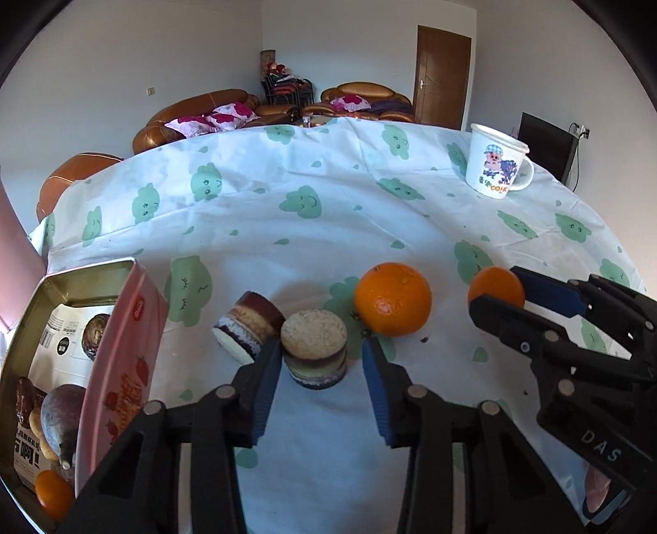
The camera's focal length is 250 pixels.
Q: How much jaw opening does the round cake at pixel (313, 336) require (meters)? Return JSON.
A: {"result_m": 0.03}
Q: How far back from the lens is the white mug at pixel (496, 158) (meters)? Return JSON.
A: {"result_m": 0.26}
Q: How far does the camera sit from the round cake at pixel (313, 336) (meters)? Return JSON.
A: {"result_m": 0.12}
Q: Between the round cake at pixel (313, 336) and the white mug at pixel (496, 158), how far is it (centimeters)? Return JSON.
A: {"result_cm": 35}
